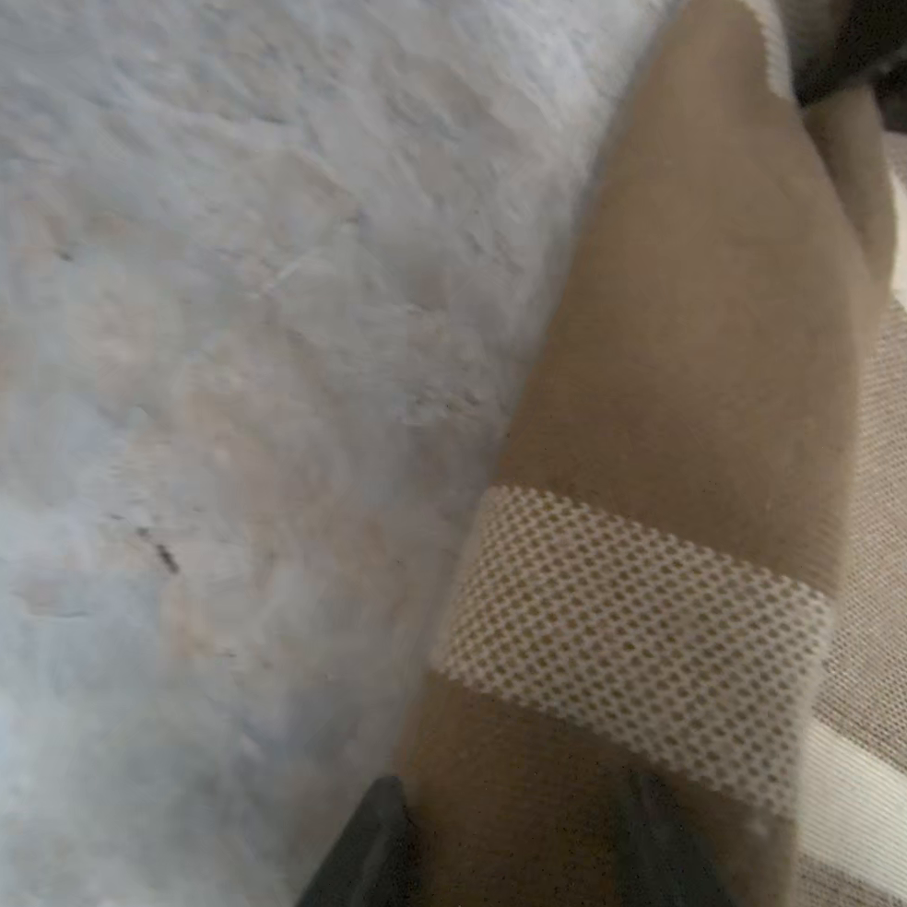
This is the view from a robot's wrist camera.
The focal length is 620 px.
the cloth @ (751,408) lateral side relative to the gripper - Right.
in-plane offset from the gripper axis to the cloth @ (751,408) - Right 0.04 m and up 0.04 m.
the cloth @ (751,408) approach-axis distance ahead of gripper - 0.05 m.
